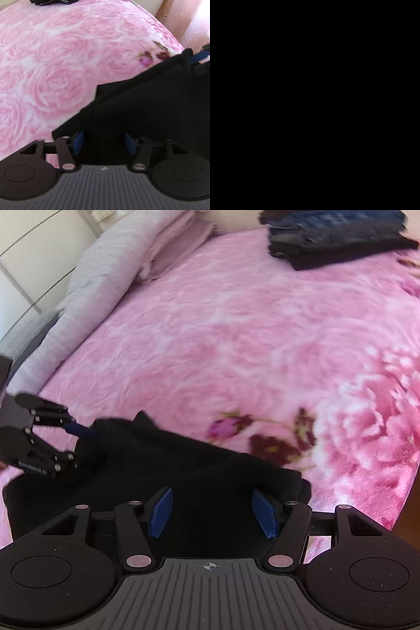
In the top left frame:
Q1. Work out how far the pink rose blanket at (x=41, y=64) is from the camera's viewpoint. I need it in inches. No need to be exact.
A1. about 8 in

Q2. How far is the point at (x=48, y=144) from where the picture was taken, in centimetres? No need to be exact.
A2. about 9 cm

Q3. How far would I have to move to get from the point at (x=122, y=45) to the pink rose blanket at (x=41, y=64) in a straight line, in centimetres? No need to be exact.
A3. about 18 cm

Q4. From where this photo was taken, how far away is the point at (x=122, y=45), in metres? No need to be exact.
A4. about 0.24 m

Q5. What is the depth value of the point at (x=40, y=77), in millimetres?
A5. about 203 mm

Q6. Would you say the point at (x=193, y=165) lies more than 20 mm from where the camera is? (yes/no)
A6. yes

